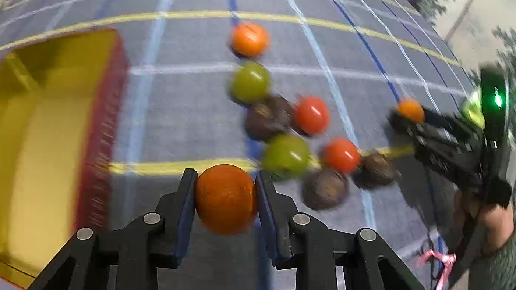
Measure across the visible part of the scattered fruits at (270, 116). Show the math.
True size ≈ 4.4 cm
Endpoints: (244, 127), (293, 107)
Apparent size = √((293 − 244)² + (127 − 107)²) = 53 px
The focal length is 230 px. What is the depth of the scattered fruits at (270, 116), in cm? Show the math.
Depth = focal length × true size ÷ apparent size = 230 × 4.4 ÷ 53 = 19.1 cm
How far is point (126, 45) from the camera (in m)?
0.249
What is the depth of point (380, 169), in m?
0.154
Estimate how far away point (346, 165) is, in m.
0.159
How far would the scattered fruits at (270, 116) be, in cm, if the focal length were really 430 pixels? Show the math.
Depth = focal length × true size ÷ apparent size = 430 × 4.4 ÷ 53 = 35.7 cm
